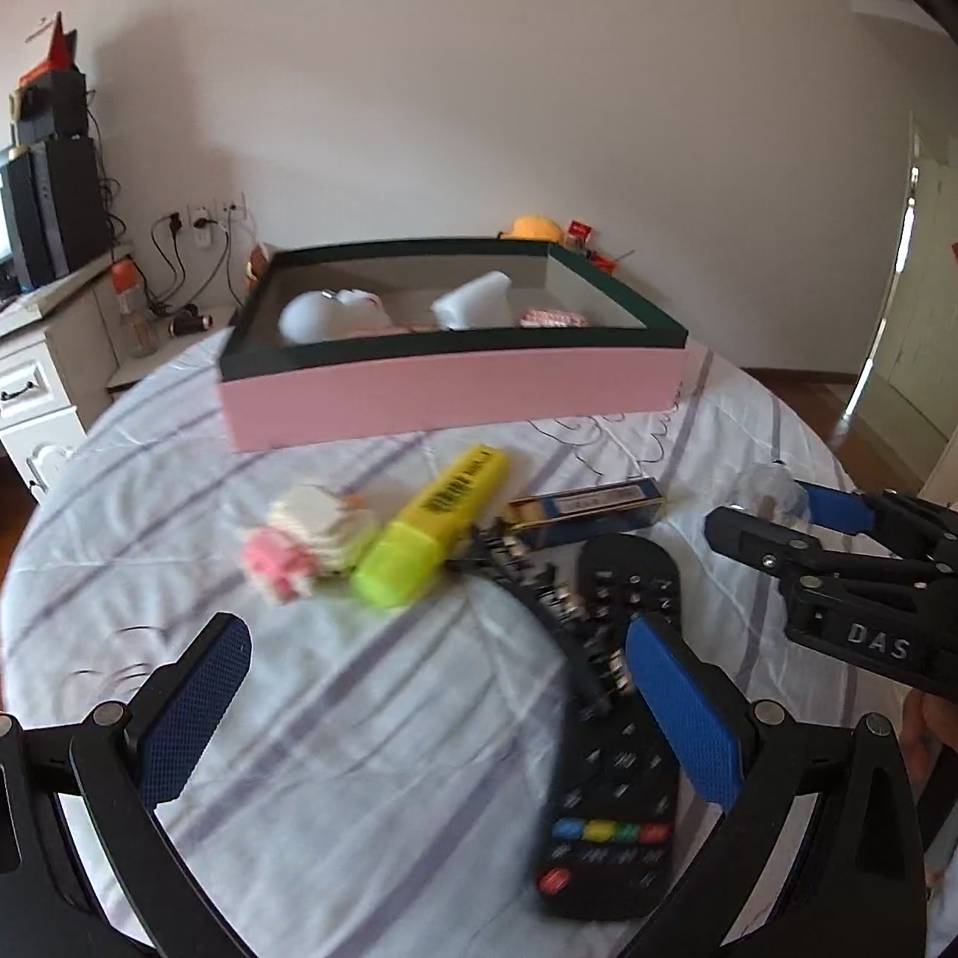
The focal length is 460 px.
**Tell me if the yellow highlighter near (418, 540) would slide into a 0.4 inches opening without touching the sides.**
no

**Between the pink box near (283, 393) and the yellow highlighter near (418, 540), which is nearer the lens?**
the yellow highlighter

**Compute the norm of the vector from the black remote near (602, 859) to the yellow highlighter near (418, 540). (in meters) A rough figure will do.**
about 0.13 meters

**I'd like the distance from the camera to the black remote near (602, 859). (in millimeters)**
about 88 millimeters

